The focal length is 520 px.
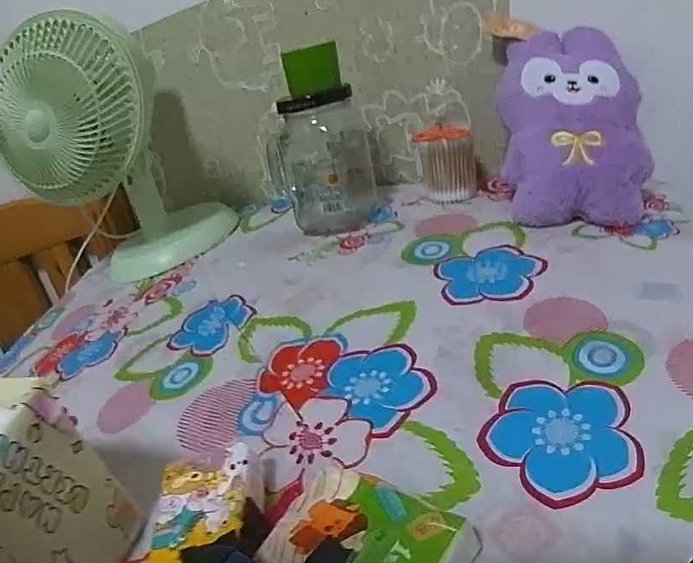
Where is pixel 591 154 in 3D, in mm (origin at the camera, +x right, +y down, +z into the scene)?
(201, -118, 407)

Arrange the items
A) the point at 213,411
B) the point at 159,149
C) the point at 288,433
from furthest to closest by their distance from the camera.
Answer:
the point at 159,149
the point at 213,411
the point at 288,433

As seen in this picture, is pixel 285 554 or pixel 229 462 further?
pixel 229 462

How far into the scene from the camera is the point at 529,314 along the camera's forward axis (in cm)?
32.4

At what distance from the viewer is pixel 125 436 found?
0.318 m

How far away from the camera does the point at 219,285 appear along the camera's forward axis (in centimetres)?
48.4

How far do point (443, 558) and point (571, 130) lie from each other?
1.243ft

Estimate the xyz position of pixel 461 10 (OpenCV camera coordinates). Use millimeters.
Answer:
(105, -303, 512)

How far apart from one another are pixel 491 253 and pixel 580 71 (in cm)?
20.4

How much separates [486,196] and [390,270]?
0.573 feet

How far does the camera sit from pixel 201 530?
20.4cm

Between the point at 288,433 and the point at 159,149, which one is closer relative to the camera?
the point at 288,433

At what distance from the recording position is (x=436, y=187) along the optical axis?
0.540 meters

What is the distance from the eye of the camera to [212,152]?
68.8cm

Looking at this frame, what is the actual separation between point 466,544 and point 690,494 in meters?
0.105

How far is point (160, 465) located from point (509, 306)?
24.4 centimetres

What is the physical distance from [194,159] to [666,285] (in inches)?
23.68

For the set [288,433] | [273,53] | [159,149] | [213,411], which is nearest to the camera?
[288,433]

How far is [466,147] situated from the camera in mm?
509

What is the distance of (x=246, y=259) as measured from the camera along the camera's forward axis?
0.526 m

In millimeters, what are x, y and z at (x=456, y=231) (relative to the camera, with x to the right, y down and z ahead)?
(97, -47, 465)

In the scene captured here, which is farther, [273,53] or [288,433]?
[273,53]

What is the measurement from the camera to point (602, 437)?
220 mm
